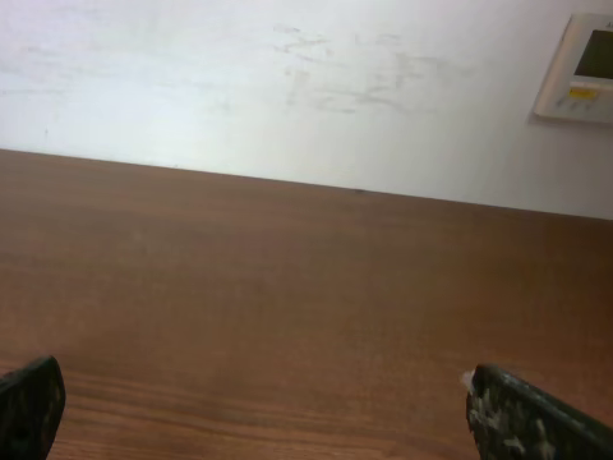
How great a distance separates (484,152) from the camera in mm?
617

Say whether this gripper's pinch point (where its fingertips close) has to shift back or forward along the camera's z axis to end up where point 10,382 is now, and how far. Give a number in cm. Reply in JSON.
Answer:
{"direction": "back", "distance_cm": 2.2}

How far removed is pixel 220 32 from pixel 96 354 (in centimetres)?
41.7

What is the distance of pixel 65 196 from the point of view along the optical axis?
48.9 cm

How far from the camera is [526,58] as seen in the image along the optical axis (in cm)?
55.7

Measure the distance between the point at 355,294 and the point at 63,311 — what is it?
0.263 metres

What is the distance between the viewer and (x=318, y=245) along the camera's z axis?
0.477m

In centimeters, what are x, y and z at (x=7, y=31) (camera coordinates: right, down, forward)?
(-39.3, -26.1, 50.6)

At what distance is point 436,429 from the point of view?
0.291 meters

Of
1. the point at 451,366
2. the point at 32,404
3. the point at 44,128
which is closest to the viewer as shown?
the point at 32,404

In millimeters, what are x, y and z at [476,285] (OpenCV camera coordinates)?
(180, 59, 459)

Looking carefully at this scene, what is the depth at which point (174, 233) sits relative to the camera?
1.492 ft

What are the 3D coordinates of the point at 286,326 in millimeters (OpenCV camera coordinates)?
(-18, 83, 355)

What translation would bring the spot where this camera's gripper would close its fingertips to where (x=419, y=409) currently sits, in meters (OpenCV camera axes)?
(0.089, 0.094, 0.209)

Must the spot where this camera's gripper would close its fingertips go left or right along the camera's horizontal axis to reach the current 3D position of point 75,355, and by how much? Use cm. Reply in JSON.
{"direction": "left", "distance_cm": 16.2}

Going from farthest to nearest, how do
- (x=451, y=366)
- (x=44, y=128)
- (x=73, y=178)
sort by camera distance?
(x=44, y=128) > (x=73, y=178) > (x=451, y=366)

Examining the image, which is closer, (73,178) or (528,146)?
(73,178)

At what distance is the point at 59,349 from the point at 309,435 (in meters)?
0.193

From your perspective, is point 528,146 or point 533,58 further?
point 528,146

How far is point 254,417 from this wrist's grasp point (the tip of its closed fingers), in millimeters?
204

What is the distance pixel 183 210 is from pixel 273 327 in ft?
0.740

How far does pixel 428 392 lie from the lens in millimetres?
319

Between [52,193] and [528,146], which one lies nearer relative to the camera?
[52,193]

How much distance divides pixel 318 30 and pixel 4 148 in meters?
0.491

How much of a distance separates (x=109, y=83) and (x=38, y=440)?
569 millimetres

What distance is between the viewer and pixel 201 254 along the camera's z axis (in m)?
0.426

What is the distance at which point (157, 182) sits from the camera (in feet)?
1.834
